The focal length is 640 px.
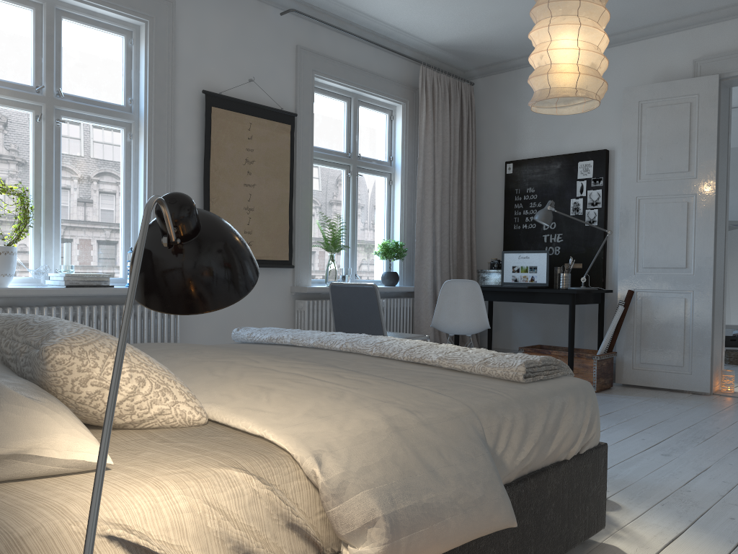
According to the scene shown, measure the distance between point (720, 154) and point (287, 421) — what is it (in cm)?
460

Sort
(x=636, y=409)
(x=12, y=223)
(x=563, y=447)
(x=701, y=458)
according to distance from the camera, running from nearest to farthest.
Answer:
(x=563, y=447) < (x=701, y=458) < (x=12, y=223) < (x=636, y=409)

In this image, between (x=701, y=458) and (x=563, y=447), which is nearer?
(x=563, y=447)

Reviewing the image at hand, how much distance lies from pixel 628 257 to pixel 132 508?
15.6ft

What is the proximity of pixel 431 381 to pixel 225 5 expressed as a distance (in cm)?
346

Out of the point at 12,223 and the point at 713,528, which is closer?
the point at 713,528

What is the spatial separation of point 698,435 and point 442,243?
277cm

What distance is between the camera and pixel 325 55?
4908 millimetres

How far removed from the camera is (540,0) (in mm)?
2726

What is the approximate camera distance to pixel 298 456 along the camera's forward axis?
1147 millimetres

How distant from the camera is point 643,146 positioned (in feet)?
16.2

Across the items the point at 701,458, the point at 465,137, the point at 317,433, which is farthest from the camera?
the point at 465,137

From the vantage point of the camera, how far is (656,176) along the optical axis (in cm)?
489

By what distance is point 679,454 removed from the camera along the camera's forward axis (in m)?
3.11

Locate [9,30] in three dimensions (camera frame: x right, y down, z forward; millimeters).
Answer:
(-1932, -1387, 3437)

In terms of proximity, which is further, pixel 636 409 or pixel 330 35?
pixel 330 35

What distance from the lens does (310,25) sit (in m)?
4.83

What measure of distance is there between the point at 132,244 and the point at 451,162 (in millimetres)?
2996

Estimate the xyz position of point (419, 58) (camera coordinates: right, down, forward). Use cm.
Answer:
(45, -204, 568)

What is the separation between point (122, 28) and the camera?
3.86m

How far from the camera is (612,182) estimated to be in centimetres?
525

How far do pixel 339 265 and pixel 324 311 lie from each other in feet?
1.97

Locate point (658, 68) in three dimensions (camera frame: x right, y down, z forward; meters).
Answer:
(2.27, -1.72, 5.01)
